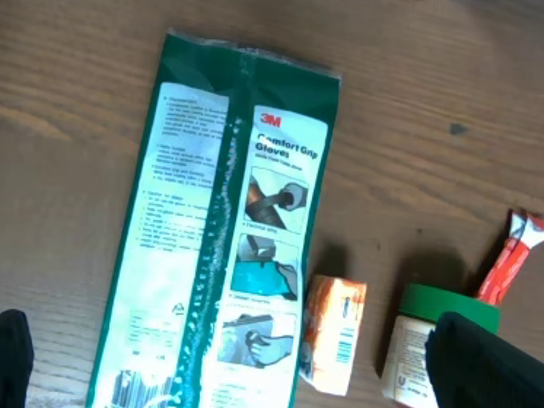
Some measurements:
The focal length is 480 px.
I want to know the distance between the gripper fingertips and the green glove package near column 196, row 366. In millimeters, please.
236 mm, roughly.
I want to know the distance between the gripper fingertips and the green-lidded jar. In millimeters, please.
300 mm, roughly.
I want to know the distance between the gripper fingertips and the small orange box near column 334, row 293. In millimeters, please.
245 mm, roughly.
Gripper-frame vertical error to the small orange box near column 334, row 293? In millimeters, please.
In gripper coordinates, the vertical correction needed to align with the small orange box near column 334, row 293 is 145 mm down.
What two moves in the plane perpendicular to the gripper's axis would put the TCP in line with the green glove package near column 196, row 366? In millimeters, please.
Shift 20 mm to the left and 180 mm down.
